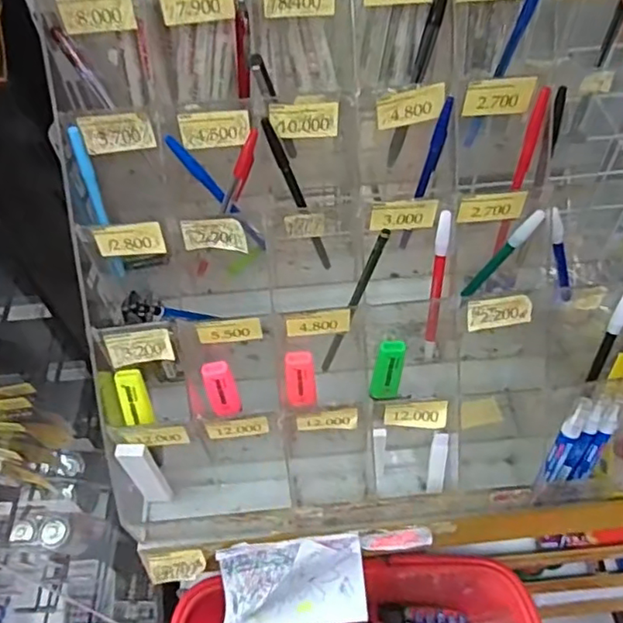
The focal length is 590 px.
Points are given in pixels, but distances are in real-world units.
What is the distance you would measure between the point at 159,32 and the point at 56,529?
0.475 m

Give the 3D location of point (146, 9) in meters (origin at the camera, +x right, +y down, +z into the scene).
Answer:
(-0.119, -0.219, 0.425)

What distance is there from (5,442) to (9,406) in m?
0.056

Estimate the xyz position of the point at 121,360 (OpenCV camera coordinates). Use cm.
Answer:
(-15.3, 4.0, 47.0)

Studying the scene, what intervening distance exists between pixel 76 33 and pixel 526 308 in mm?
400

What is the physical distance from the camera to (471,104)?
448mm

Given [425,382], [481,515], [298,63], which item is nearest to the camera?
[298,63]

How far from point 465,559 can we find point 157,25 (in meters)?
0.624

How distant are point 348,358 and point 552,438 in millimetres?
196

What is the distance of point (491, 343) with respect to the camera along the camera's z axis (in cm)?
54.5

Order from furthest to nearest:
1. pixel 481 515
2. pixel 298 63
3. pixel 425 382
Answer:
pixel 425 382
pixel 481 515
pixel 298 63

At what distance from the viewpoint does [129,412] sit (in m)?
0.508

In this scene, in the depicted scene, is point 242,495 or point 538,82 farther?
point 242,495

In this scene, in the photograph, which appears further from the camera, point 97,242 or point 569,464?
point 569,464

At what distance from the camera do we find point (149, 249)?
0.458 metres

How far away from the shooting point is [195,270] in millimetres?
531

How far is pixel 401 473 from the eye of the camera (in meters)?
0.577

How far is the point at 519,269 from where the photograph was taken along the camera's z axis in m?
0.537

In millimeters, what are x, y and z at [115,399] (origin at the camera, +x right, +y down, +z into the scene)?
(-169, 76, 506)

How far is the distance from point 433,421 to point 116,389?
27.0 centimetres

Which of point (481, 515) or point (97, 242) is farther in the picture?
point (481, 515)

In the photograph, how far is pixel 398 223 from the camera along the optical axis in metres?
0.462

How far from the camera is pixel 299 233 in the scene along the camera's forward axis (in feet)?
1.517
